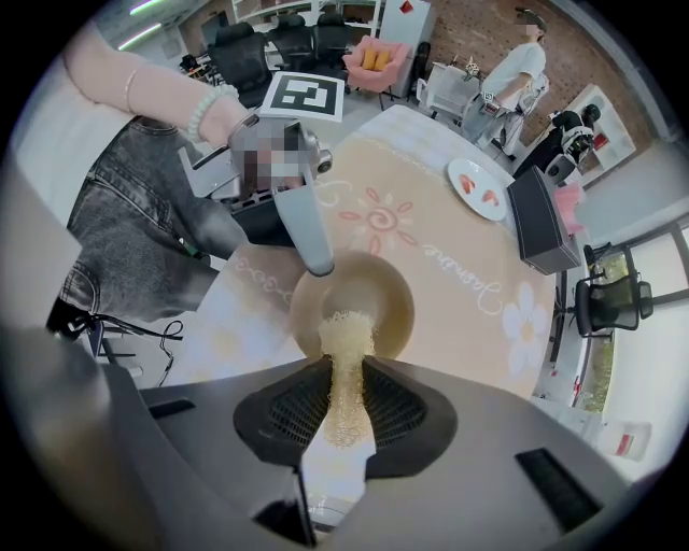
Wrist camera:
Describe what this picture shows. A fisheye view from a gripper shows its dark jaws holding a pale yellow, stringy bundle over a round bowl on a decorated tablecloth, with a second gripper device held by a person opposite and an office-like room with chairs and people behind.
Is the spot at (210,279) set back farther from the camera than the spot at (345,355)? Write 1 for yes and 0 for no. 1
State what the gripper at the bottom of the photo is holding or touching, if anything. It is holding a pale yellow, stringy bundle that looks like dry noodles or a loofah-like mesh.
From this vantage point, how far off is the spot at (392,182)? Roughly 24.5 cm from the viewpoint.
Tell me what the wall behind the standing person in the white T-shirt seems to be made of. Brown brick
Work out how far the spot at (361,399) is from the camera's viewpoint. Approximately 9.6 cm.
